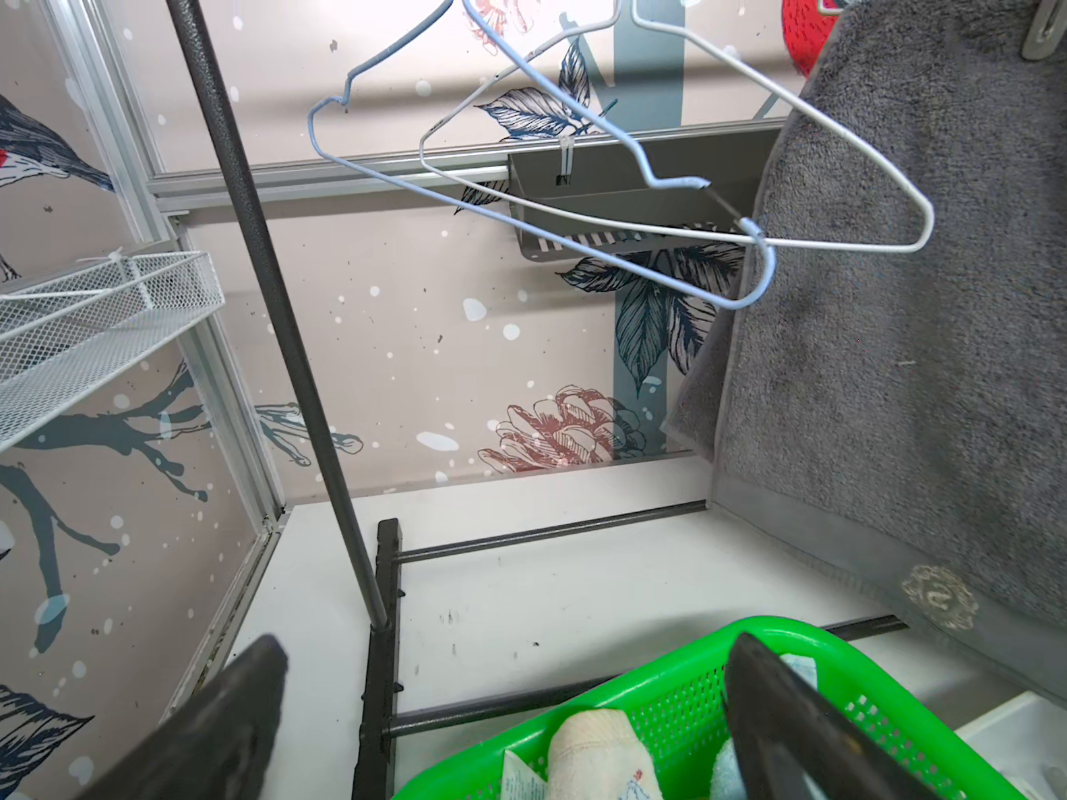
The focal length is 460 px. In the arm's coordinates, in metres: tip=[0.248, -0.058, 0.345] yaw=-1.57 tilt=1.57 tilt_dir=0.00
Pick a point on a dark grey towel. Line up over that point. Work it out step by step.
Dark grey towel: at (929, 436)
Spot straight below the gripper: below the image
Error right in the image ≈ 0.282 m
Error up in the image ≈ 0.200 m
Image right, in the arm's axes = (cos(yaw), sin(yaw)) = (cos(-1.57), sin(-1.57)) = (0.001, -1.000)
Image up, in the arm's axes = (-sin(yaw), cos(yaw)) = (1.000, 0.001)
Move = error right × image right + error up × image up = 0.282 × (0.001, -1.000) + 0.200 × (1.000, 0.001) = (0.200, -0.282) m
Target = tip + move = (0.248, -0.058) + (0.200, -0.282) = (0.448, -0.340) m
Distance to move = √(0.200² + (-0.282)²) = 0.346 m
Already lined up (within 0.02 m)? 0.346 ≥ 0.02, so no
